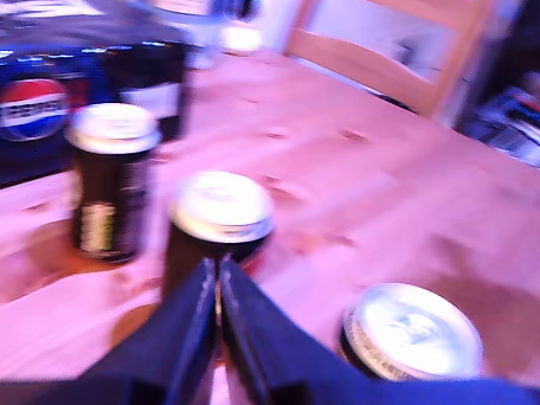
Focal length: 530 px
In reality, the can at x=113, y=137 is 5.5 cm wide.
The camera sees the can at x=113, y=137 at a depth of 37.1 cm.
The estimate for the length of the can at x=113, y=137 is 12.1 cm.
